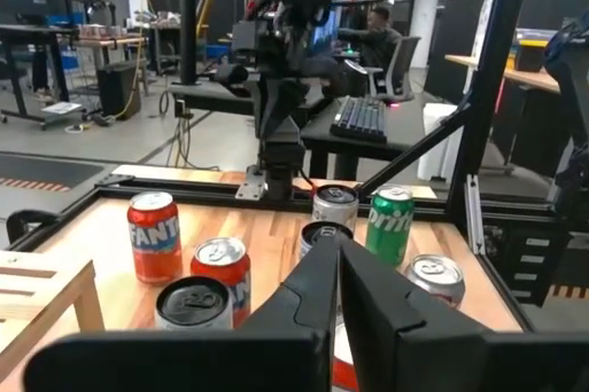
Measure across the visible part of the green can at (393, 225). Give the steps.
Real size ≈ 6.3 cm
Opposite edges: (369, 221), (410, 229)
Size in the image = √((410 - 369)² + (229 - 221)²) = 42 px
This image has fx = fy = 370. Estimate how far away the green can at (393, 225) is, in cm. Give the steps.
Depth = focal length · real size / size in the image = 370 · 6.3 / 42 = 55.5 cm
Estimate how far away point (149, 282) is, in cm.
51.7
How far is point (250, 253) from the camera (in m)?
0.612
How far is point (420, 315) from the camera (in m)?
0.062
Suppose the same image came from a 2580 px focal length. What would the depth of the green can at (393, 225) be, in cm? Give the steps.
Depth = focal length · real size / size in the image = 2580 · 6.3 / 42 = 387.0 cm
